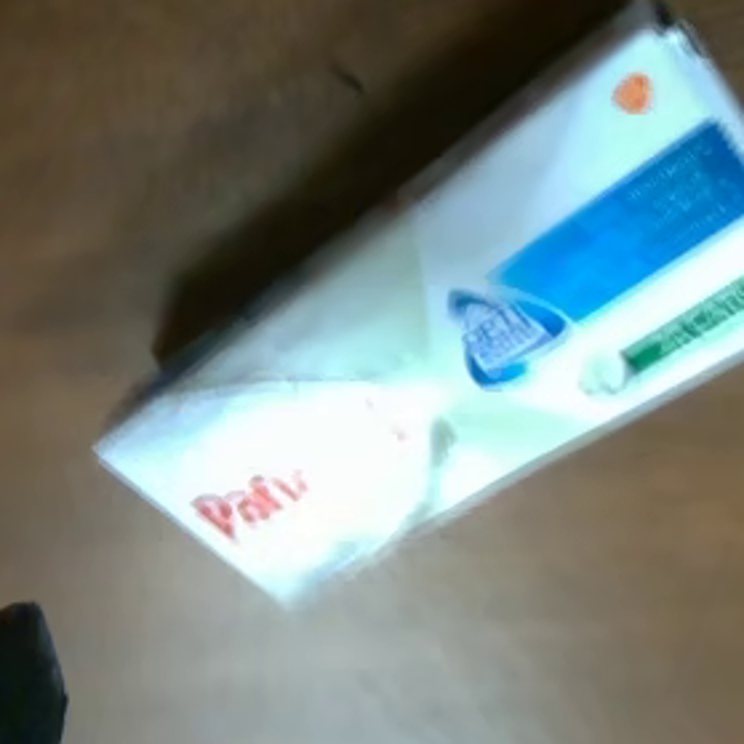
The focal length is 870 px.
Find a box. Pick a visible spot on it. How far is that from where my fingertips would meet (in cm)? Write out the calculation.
Where the fingertips would meet: pixel (477, 647), depth ≈ 9.5 cm
Box: pixel (598, 257), depth ≈ 12.1 cm
Ahead = object depth - fingertip depth = 12.1 - 9.5 = 2.6 cm
Right of the fingertips ≈ 1.7 cm
Down from the fingertips ≈ -4.5 cm
Total distance = √(ahead² + right² + down²) = √(2.6² + 1.7² + (-4.5)²) = 5.5 cm
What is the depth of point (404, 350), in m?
0.13
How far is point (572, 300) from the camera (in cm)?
12.5
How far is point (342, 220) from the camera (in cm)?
15.4
